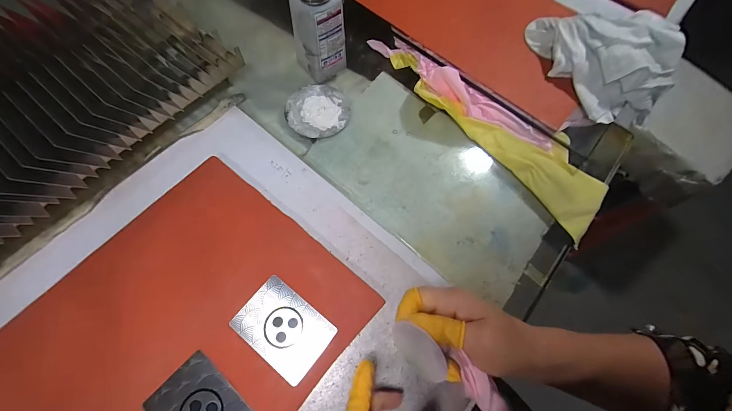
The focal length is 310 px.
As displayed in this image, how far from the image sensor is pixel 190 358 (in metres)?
0.29

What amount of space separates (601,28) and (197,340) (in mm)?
573

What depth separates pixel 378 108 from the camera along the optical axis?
0.43 m

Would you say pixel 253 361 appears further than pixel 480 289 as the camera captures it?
No

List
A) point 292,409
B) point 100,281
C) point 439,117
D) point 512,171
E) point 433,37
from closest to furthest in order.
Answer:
point 292,409, point 100,281, point 512,171, point 439,117, point 433,37

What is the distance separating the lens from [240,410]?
0.28 metres

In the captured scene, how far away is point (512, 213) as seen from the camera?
0.39 metres

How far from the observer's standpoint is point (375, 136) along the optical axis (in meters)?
0.41

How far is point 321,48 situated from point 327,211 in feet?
0.66

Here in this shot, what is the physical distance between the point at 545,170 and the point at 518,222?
0.08 m

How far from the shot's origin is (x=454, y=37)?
48.0 cm

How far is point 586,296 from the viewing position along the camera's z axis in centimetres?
117.9

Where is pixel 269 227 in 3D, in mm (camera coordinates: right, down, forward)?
(-108, 25, 348)

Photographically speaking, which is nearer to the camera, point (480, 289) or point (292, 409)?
point (292, 409)

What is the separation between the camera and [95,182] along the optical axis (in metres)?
0.36

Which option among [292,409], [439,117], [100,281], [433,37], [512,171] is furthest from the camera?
[433,37]

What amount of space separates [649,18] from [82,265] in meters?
0.71

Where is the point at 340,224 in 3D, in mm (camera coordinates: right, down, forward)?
(-29, 22, 358)

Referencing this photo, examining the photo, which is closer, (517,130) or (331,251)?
(331,251)

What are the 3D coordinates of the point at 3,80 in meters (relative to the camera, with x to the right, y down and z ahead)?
(-0.345, -0.120, 0.298)

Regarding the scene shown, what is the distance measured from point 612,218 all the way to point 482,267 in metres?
1.17

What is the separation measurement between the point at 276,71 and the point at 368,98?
0.14 m

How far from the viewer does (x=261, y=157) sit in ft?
1.27
